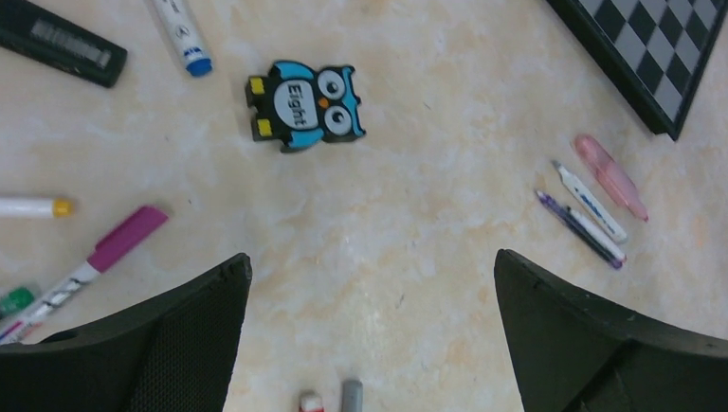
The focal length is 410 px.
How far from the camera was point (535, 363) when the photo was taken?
110 mm

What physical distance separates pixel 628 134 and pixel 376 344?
1.108 ft

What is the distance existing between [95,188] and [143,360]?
0.577 ft

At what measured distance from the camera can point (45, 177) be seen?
0.21m

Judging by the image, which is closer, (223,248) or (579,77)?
(223,248)

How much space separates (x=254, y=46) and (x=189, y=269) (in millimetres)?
143

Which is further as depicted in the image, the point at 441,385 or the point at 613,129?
the point at 613,129

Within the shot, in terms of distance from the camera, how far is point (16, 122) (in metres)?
0.21

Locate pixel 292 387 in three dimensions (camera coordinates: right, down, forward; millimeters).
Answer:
(-44, 112, 251)

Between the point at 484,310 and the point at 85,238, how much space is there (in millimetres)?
267

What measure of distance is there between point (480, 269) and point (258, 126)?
19.5 centimetres

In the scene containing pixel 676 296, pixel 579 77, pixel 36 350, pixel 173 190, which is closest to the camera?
pixel 36 350

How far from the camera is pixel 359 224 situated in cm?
27.9

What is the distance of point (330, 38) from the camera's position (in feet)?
0.93

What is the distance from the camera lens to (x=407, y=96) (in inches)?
11.95

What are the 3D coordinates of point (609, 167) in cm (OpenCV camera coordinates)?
(23.1, -3.7, 37.6)

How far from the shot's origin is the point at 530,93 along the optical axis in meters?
0.36

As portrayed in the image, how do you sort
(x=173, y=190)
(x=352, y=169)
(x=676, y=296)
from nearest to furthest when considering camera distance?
(x=173, y=190) → (x=352, y=169) → (x=676, y=296)

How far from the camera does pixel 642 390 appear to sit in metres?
0.07

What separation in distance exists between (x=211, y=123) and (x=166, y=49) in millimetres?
49

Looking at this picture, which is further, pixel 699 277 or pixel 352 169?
pixel 699 277

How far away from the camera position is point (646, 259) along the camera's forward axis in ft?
1.32

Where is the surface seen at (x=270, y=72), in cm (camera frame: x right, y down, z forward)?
(-5.7, -8.2, 25.2)
